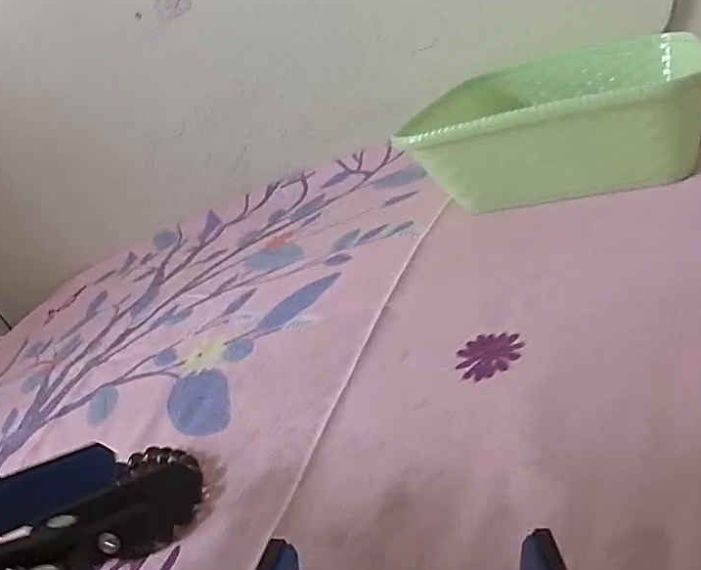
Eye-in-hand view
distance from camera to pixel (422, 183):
42 cm
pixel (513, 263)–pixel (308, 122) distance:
32 cm
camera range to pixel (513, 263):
26 cm
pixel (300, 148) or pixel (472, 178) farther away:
pixel (300, 148)
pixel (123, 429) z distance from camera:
30 cm
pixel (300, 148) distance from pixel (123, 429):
33 cm
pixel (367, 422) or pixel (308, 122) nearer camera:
pixel (367, 422)
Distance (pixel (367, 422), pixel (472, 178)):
15 cm
